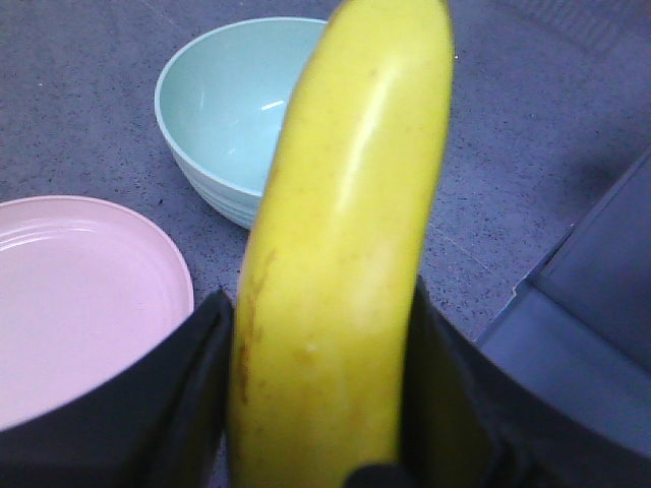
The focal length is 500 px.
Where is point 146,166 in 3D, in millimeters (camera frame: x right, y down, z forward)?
(-151, -46, 421)

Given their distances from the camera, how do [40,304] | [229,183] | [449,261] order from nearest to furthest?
[229,183], [40,304], [449,261]

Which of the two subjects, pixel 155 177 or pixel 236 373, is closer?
pixel 236 373

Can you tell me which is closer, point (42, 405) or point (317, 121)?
point (317, 121)

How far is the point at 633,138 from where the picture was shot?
50.8 centimetres

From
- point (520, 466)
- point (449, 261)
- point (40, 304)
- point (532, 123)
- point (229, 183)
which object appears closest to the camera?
point (520, 466)

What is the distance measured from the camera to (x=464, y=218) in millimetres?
419

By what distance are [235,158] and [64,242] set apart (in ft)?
0.46

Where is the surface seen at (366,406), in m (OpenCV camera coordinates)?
(0.008, 0.037, 0.099)

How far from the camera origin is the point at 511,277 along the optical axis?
0.39m

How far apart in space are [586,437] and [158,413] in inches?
2.39

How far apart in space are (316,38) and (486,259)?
8.92 inches

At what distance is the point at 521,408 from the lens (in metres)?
0.08

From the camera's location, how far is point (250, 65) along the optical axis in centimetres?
41.6

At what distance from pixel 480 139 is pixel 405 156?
0.41 m

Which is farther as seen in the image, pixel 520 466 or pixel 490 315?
pixel 490 315

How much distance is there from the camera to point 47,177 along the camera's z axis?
0.40m

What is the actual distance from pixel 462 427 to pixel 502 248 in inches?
13.49

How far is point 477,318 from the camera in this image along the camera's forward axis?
361 mm

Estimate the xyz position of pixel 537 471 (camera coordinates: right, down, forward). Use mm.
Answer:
(26, 31, 63)

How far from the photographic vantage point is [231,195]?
0.966 ft

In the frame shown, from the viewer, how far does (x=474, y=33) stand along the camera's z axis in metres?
0.61

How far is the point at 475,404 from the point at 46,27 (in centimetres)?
60.0
